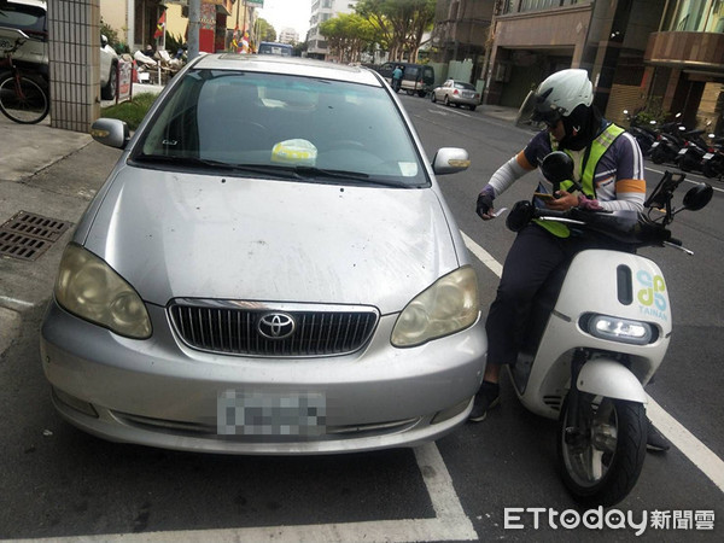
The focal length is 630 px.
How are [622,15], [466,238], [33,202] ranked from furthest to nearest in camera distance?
[622,15]
[466,238]
[33,202]

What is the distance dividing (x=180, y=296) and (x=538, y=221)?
1804 mm

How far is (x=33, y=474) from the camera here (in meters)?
2.43

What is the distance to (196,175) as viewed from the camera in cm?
297

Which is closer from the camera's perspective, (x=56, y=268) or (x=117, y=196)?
(x=117, y=196)

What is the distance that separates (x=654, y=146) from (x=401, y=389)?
1687 centimetres

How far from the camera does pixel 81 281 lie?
2346mm

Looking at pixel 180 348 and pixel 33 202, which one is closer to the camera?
pixel 180 348

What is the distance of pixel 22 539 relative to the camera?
6.93 feet

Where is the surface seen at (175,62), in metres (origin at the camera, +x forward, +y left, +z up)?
(22.36, 6.58, 7.39)

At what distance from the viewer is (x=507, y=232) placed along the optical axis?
23.2ft

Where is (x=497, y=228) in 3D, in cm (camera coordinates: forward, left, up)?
(719, -154, 49)

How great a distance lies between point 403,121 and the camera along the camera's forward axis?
3717 mm

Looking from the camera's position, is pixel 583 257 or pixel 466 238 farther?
pixel 466 238

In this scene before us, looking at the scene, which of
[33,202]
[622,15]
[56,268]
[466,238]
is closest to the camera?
[56,268]

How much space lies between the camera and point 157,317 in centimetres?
220

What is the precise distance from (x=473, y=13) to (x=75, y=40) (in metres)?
48.8

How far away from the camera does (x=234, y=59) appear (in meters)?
3.97

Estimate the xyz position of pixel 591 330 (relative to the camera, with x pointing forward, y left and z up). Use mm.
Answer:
(2596, -942, -240)

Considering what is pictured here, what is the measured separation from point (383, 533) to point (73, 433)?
4.56 feet

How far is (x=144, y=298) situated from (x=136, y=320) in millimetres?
81

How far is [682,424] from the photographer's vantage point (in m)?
3.29

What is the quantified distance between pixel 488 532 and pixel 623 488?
524 mm
